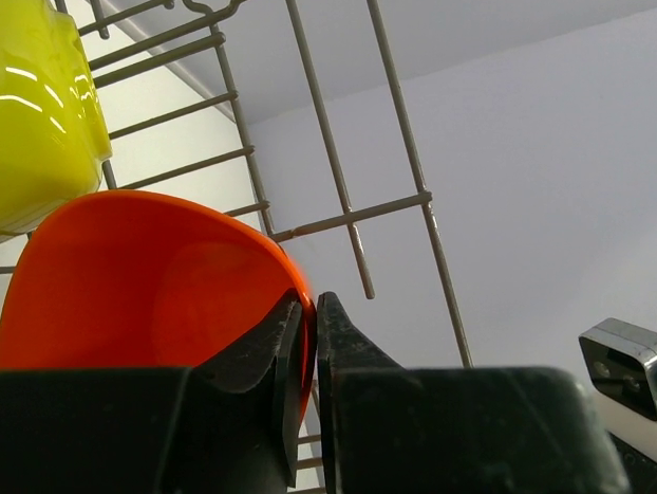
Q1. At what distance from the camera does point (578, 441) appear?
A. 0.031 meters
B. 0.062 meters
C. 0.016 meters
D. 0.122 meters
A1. A

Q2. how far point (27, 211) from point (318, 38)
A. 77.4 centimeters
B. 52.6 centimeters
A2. B

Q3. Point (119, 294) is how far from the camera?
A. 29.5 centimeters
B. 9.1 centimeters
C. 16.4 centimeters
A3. C

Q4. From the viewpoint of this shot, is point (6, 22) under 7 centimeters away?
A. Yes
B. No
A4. B

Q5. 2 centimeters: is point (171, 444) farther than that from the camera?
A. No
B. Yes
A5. B

